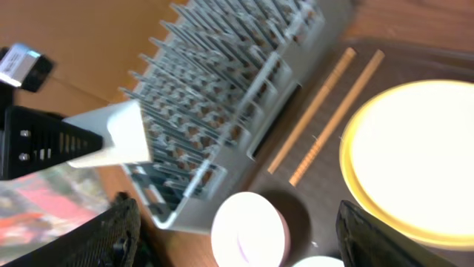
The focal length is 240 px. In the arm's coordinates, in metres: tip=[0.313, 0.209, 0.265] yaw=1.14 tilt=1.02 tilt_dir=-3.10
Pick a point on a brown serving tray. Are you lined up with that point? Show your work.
Brown serving tray: at (306, 202)
Spot straight below the gripper: (365, 236)
Gap right in the picture ~ -0.069 m
Gap up in the picture ~ 0.045 m
Picture right, in the arm's axes = (cos(yaw), sin(yaw)) = (cos(1.14), sin(1.14)) = (0.418, 0.909)
Picture up, in the arm's axes = (-sin(yaw), cos(yaw)) = (-0.909, 0.418)
Move = gap right * picture right + gap up * picture up = -0.069 * (0.418, 0.909) + 0.045 * (-0.909, 0.418) = (-0.070, -0.044) m
New position = tip + move = (0.313, 0.209) + (-0.070, -0.044) = (0.243, 0.165) m
Length of the move = sqrt((-0.070)**2 + (-0.044)**2) = 0.083 m
Lined up (within 0.02 m)? 0.083 >= 0.02, so no
